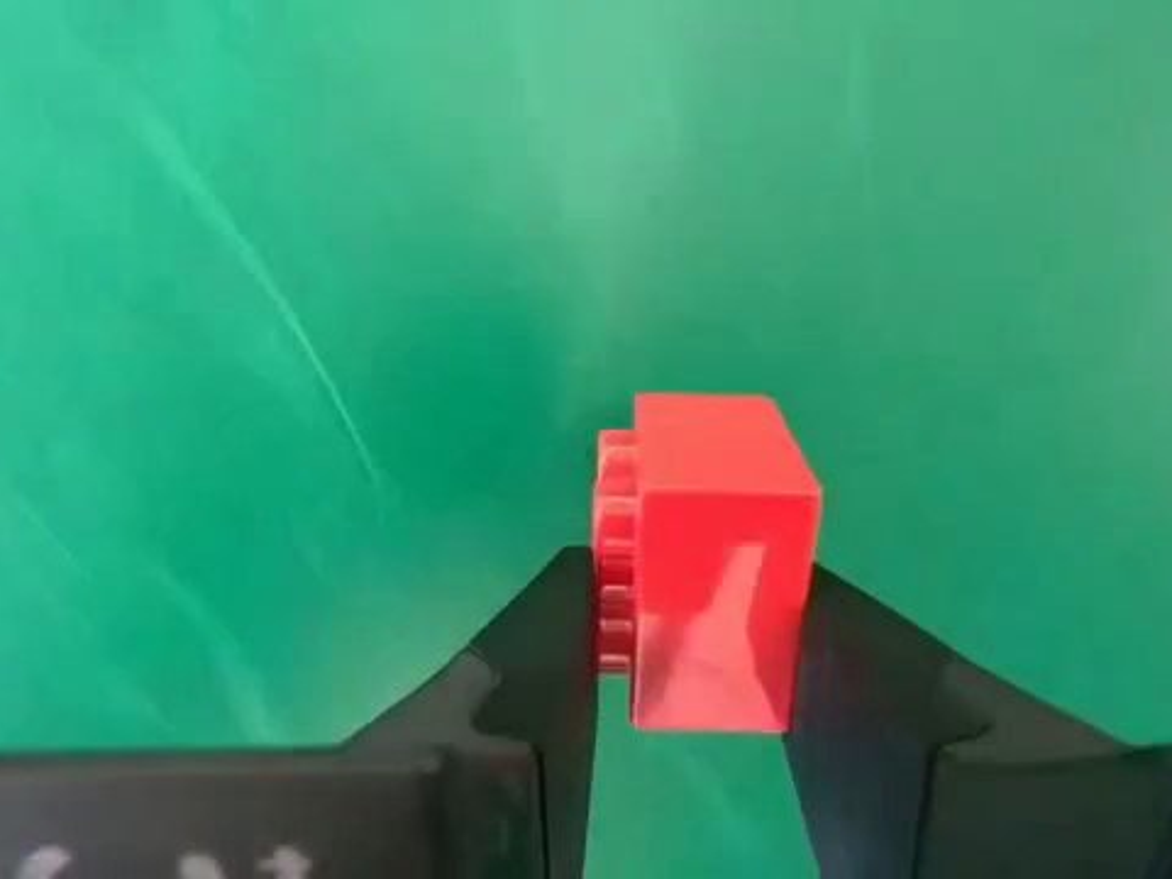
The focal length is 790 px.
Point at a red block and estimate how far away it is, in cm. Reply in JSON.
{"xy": [706, 487], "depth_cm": 8.9}
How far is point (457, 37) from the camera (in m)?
0.115
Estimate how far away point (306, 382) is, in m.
0.121
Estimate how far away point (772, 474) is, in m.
0.093
